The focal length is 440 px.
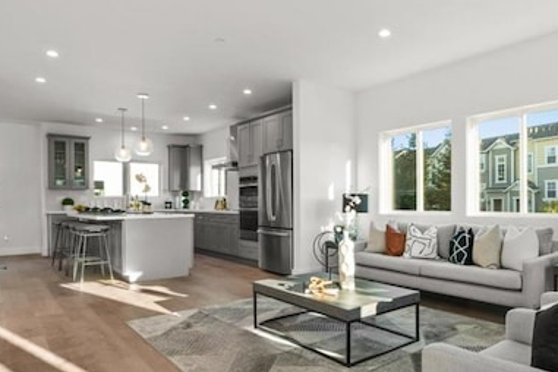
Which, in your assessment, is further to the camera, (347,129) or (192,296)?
(347,129)

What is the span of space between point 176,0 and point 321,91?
301cm

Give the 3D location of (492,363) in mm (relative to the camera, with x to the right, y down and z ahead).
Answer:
(705, 586, 1352)

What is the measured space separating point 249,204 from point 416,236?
349 centimetres

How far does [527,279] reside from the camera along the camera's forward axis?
367 cm

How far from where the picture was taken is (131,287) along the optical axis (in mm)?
5787

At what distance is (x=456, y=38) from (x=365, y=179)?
2614 millimetres

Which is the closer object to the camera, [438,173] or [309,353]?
[309,353]

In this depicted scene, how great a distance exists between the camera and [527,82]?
464 centimetres

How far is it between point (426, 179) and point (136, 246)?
4120 mm

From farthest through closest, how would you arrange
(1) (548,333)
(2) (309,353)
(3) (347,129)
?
(3) (347,129) → (2) (309,353) → (1) (548,333)

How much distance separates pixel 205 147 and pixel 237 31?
654 centimetres

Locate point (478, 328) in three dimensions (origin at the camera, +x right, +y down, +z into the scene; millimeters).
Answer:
(1738, 1245, 3604)

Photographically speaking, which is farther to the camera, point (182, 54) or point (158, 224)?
point (158, 224)

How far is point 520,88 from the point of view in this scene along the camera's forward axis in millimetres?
4709

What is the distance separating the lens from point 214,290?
18.0 feet

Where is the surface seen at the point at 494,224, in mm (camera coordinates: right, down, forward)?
(2504, 452, 4838)

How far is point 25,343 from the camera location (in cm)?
365

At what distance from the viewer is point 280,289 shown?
11.5 feet

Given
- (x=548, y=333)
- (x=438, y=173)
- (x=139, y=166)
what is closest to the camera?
(x=548, y=333)

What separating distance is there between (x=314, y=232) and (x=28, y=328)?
11.8 feet

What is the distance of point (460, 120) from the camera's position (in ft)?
17.5

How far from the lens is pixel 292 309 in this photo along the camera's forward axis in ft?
14.3
